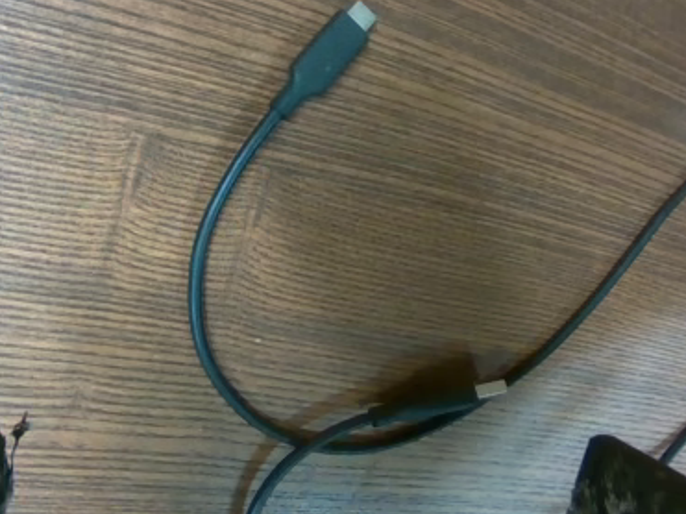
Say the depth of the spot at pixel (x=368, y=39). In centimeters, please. approximately 17.6 cm
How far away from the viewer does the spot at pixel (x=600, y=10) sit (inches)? approximately 8.3 in
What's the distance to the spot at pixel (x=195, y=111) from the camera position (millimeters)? approximately 163 mm
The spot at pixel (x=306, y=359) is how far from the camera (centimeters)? approximately 19.4 cm
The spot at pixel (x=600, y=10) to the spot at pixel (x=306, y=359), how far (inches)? approximately 6.1 in
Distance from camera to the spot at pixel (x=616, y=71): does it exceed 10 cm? yes
